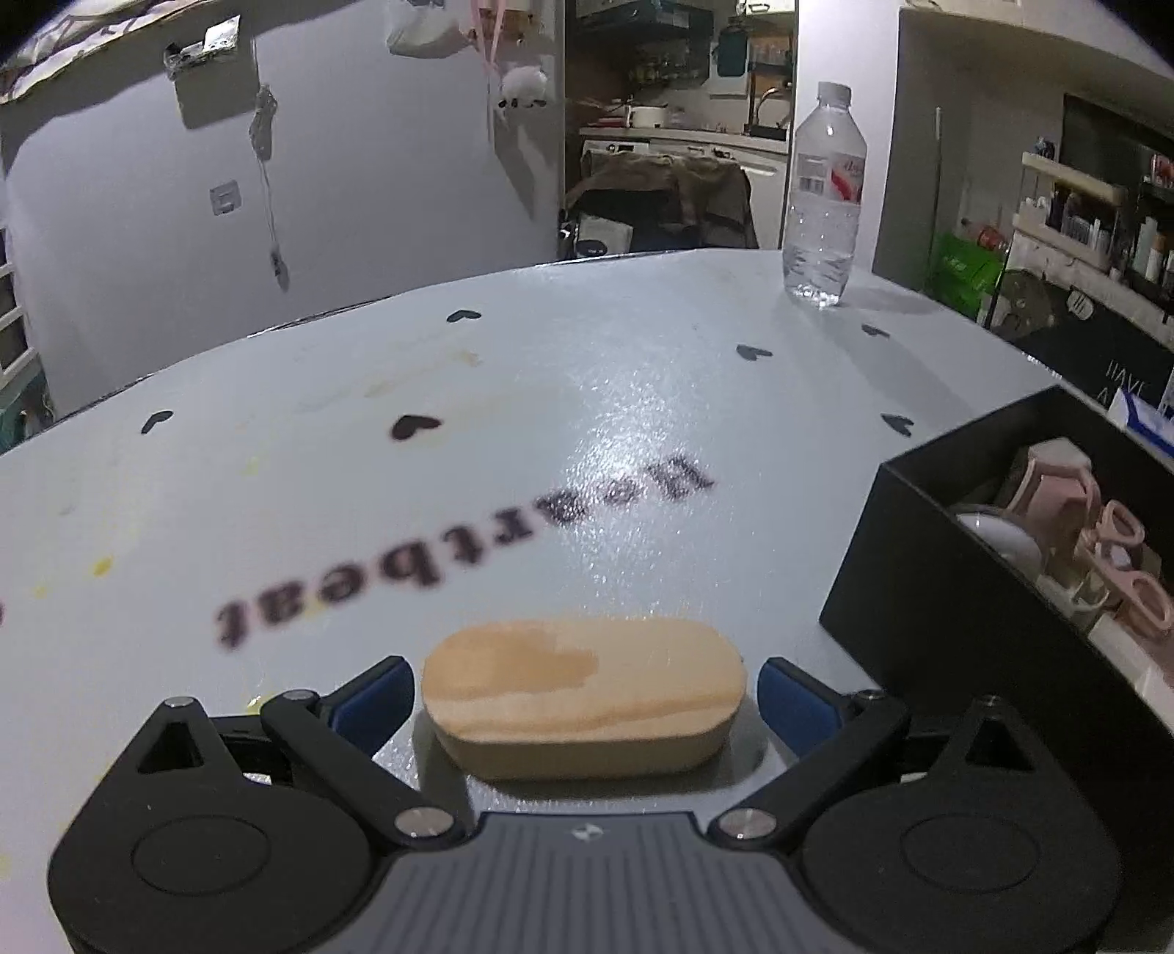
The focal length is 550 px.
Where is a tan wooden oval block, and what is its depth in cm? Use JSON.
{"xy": [527, 697], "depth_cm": 13.0}
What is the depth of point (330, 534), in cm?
21.5
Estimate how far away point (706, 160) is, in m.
0.980
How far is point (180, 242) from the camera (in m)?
0.676
